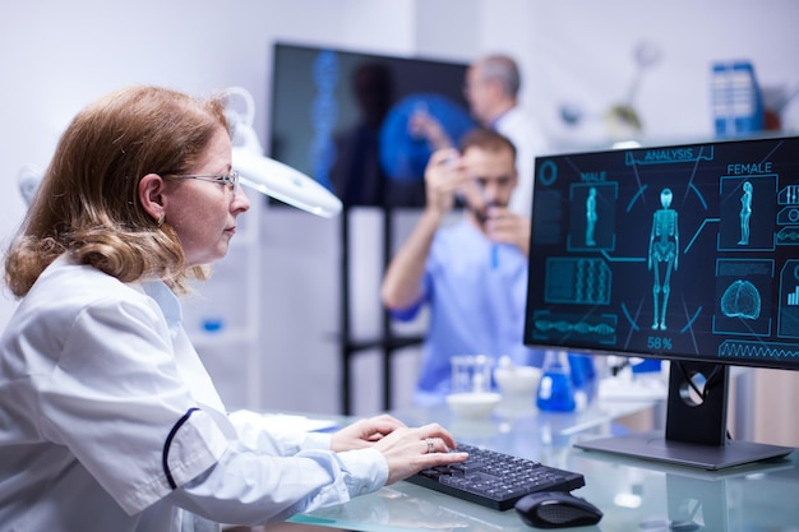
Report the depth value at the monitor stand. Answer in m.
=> 1.92 meters
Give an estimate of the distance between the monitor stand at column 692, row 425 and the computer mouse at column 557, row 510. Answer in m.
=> 0.39 meters
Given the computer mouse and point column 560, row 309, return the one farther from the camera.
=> point column 560, row 309
